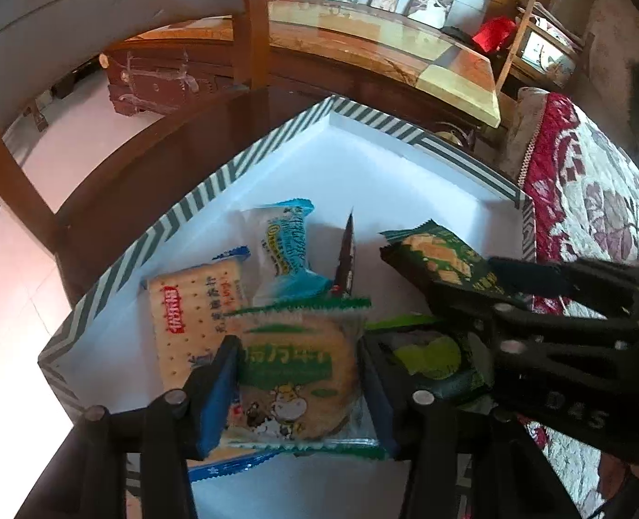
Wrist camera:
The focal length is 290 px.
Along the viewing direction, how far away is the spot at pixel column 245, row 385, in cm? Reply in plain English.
The spot at pixel column 245, row 385 sits about 9.2 cm away.
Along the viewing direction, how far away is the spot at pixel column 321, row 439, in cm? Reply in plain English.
The spot at pixel column 321, row 439 sits about 8.2 cm away.
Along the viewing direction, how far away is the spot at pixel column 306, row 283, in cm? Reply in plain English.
The spot at pixel column 306, row 283 sits about 14.8 cm away.
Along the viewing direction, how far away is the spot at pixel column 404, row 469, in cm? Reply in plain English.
The spot at pixel column 404, row 469 sits about 11.9 cm away.
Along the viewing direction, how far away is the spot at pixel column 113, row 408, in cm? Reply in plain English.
The spot at pixel column 113, row 408 sits about 11.2 cm away.
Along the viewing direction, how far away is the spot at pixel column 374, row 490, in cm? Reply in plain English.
The spot at pixel column 374, row 490 sits about 11.2 cm away.
